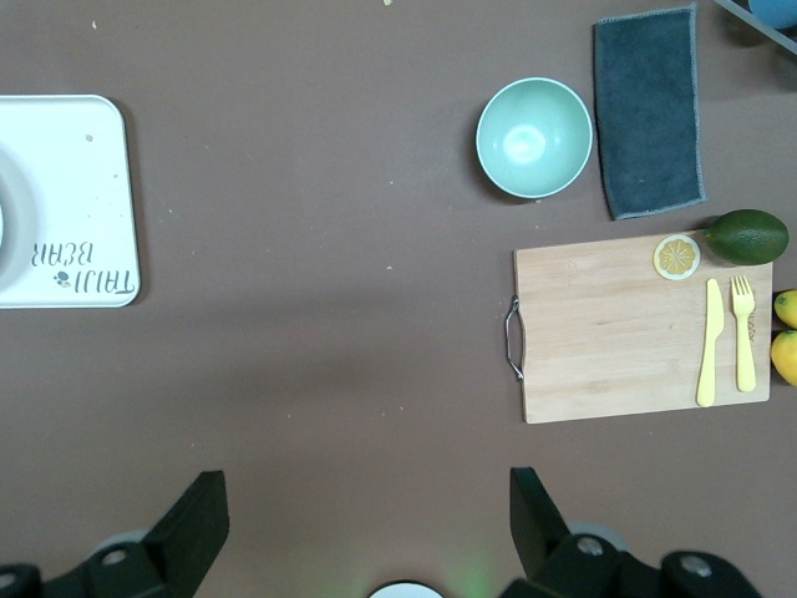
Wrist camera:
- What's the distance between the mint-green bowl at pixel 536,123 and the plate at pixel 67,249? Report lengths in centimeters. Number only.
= 62.1
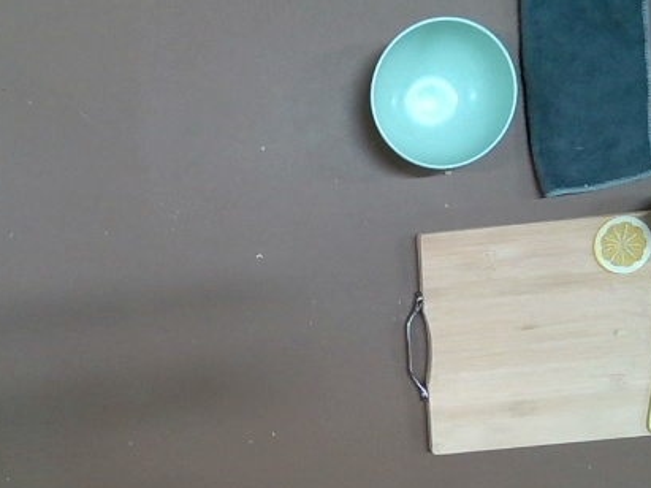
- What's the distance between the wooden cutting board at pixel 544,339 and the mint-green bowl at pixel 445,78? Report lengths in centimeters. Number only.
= 28.4
